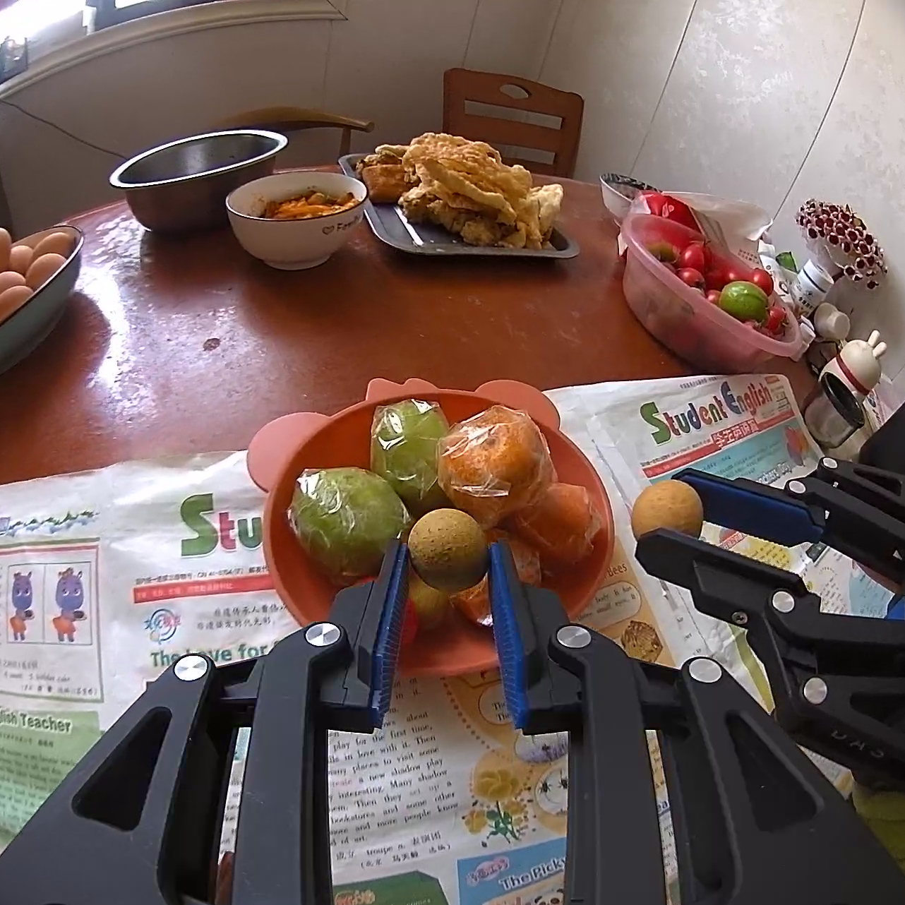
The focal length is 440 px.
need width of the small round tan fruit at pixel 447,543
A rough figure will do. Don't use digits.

Two centimetres

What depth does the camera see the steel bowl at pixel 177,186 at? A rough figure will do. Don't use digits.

Twenty-six centimetres

